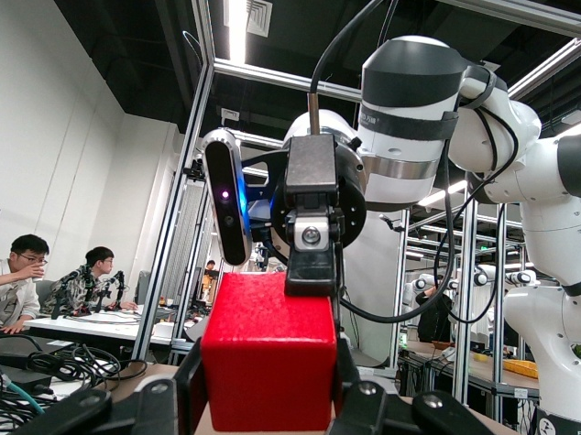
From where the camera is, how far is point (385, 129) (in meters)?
0.341

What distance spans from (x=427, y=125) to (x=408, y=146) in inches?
1.02

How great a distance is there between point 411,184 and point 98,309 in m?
2.546

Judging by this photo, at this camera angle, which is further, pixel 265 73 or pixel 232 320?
pixel 265 73

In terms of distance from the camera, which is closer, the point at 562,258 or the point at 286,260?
the point at 286,260

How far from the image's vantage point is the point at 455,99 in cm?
33.6

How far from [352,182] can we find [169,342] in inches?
67.39

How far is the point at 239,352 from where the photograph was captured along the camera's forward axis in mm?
120

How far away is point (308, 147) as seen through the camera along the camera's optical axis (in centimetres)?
21.6

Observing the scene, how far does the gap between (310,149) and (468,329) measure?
1430 millimetres

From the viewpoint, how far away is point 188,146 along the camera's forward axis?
4.349 ft

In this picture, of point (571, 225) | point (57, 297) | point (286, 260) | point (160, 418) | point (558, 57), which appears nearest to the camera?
point (160, 418)

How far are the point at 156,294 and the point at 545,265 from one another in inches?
43.08

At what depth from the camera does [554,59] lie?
3.847ft

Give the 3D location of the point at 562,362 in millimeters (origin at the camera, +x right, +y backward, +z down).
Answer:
(531, -679, 283)

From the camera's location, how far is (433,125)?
13.06 inches

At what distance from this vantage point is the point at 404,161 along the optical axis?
345mm

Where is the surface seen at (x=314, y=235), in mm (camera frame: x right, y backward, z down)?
(11, -164, 8)

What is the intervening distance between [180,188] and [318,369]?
4.039 feet

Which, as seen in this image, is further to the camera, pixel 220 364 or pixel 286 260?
pixel 286 260

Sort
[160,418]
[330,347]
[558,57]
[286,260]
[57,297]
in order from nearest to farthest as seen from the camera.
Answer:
1. [160,418]
2. [330,347]
3. [286,260]
4. [558,57]
5. [57,297]

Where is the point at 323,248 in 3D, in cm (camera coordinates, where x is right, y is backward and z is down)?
(1.5, -15.8, 1.4)

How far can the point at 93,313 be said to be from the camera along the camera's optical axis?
2287mm
